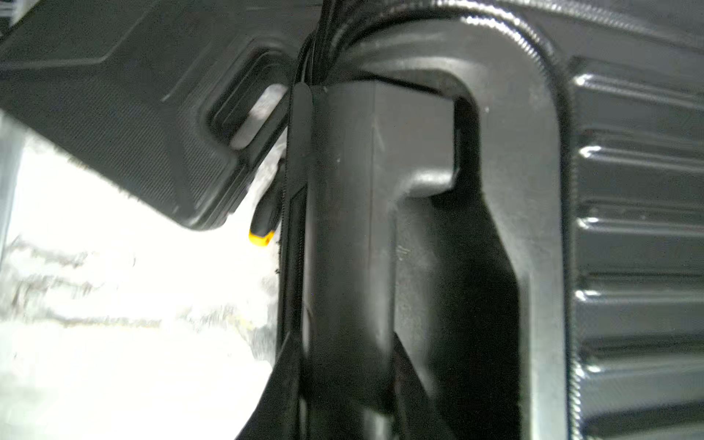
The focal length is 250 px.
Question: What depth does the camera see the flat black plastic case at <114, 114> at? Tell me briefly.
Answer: I'd estimate 18.4 centimeters.

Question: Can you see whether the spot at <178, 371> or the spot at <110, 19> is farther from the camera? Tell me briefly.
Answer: The spot at <178, 371>, I'd say.

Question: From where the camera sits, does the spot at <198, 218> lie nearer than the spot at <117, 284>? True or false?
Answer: true

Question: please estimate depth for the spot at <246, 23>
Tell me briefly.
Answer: Maybe 20.7 centimeters.

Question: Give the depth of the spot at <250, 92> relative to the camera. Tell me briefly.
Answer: 23.3 centimeters from the camera.

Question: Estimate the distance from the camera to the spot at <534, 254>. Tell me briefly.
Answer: 7.3 centimeters or so.

